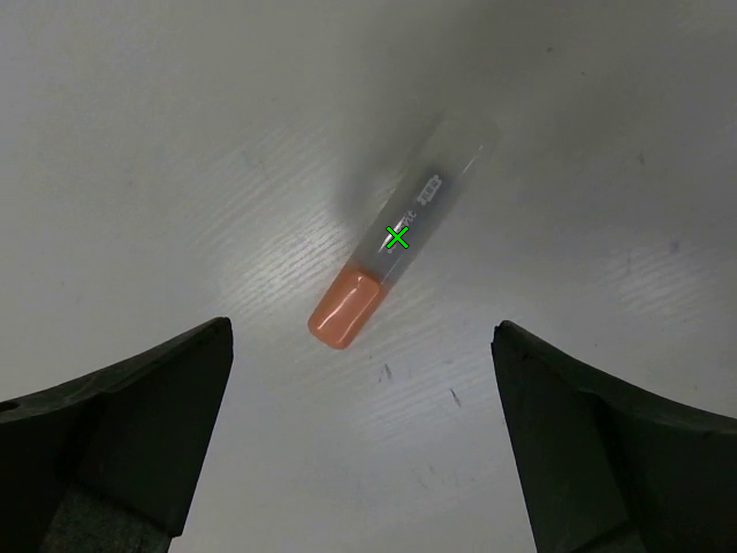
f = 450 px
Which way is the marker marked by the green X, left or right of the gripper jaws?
right
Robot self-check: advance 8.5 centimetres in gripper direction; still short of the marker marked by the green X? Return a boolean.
false
